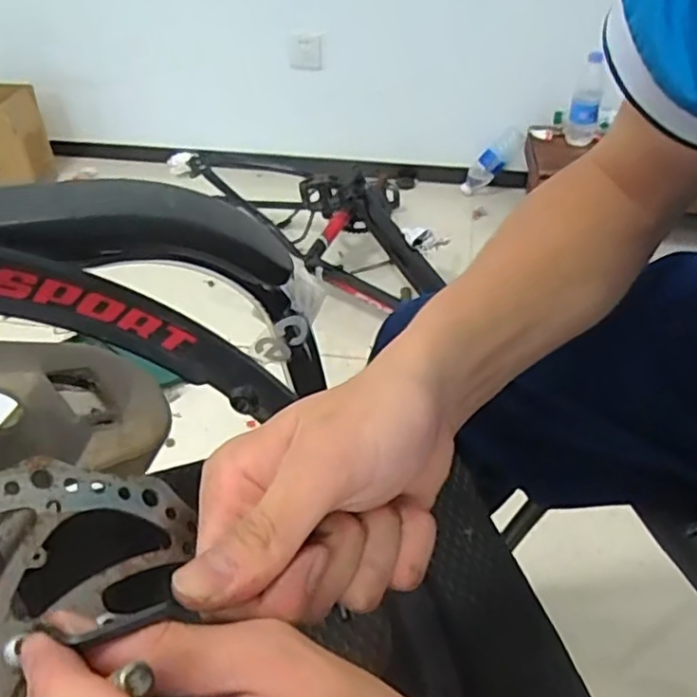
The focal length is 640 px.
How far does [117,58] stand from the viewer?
172.6 centimetres

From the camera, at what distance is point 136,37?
5.424 ft

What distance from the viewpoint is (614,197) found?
0.345 meters

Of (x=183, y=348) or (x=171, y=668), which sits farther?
(x=183, y=348)

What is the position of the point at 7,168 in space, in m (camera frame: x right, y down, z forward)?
(-0.936, -0.495, 1.769)

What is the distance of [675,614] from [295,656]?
83.1 centimetres

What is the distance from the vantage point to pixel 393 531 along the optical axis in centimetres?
22.9

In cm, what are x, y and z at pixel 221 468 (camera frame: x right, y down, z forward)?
(-4.3, 4.1, 21.9)

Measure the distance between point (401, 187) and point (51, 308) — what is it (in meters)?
1.573

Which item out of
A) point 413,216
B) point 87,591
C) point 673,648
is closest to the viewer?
point 87,591

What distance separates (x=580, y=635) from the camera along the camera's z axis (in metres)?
0.842

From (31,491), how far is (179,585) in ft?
0.197

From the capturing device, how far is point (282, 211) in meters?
1.607

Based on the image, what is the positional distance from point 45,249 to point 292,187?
142.2 centimetres

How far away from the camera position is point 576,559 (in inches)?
36.70

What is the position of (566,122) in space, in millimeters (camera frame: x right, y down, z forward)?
(522, -540, 1535)

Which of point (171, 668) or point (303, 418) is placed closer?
point (171, 668)

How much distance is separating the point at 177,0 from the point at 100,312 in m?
1.448

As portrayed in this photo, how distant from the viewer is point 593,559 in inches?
36.55

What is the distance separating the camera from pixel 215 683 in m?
0.174

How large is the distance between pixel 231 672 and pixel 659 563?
89.4 centimetres

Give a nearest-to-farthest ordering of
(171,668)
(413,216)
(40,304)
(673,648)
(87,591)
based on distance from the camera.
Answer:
(171,668)
(87,591)
(40,304)
(673,648)
(413,216)
